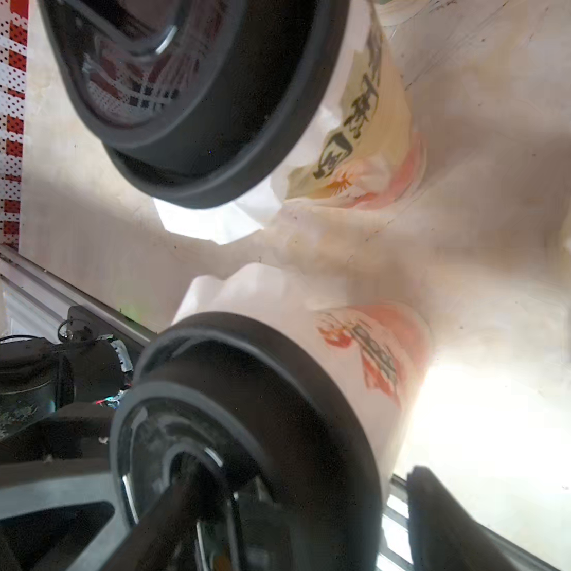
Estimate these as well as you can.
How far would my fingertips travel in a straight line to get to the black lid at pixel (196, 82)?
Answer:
The gap is 3.8 in.
